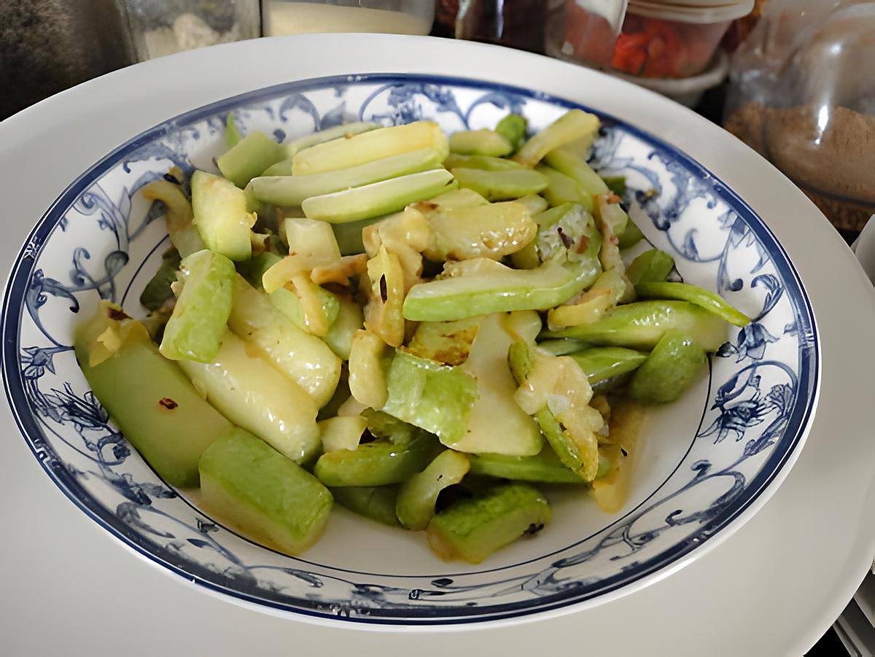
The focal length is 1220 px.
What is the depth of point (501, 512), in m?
0.37
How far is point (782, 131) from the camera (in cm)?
55.2
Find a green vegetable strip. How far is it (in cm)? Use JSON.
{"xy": [341, 179], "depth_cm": 42.7}
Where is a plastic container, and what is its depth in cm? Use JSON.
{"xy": [685, 84], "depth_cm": 59.7}
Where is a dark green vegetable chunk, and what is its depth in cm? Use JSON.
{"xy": [263, 494], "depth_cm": 36.3}
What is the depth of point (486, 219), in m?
0.41
